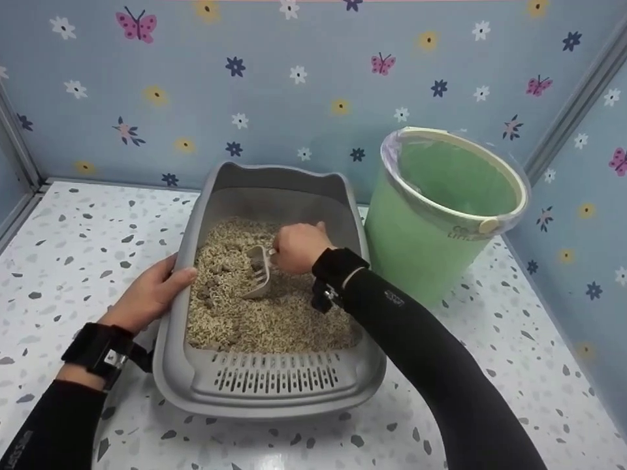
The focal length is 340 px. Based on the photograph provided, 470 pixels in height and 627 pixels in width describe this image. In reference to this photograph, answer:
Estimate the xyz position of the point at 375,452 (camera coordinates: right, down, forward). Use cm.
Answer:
(9.3, 32.6, 50.6)

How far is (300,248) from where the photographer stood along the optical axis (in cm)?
52.9

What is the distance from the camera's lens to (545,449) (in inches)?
21.25

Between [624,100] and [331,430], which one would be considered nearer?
[331,430]

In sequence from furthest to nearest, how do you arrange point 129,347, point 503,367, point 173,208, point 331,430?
point 173,208, point 503,367, point 331,430, point 129,347

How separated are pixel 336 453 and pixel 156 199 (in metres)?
0.640

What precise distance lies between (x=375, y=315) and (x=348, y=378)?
94 mm

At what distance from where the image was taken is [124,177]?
86.2cm

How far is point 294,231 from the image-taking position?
56.1 cm

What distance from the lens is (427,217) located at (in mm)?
522

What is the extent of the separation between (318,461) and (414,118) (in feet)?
2.335

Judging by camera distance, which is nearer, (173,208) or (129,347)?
(129,347)

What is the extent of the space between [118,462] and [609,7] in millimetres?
1136

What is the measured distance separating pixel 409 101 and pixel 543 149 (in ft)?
1.285

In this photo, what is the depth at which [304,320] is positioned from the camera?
622mm

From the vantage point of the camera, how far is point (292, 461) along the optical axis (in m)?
0.487

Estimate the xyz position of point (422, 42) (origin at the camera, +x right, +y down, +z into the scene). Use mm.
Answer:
(222, -393, 691)

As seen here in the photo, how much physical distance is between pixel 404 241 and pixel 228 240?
1.180 feet

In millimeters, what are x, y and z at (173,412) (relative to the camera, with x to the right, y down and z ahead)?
(-202, 257, 515)

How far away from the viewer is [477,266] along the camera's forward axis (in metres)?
0.820

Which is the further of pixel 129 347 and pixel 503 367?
pixel 503 367

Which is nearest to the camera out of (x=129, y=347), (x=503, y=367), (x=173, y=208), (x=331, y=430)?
(x=129, y=347)

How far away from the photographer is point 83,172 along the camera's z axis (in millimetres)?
846
